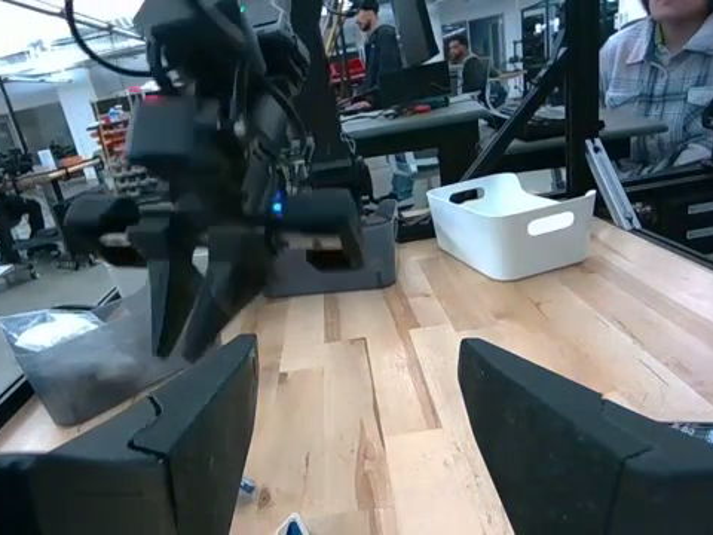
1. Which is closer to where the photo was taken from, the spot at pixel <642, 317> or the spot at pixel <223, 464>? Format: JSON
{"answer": "spot at pixel <223, 464>"}
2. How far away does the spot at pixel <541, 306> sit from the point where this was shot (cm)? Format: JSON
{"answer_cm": 39.8}
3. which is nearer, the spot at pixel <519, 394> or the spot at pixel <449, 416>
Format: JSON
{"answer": "spot at pixel <519, 394>"}
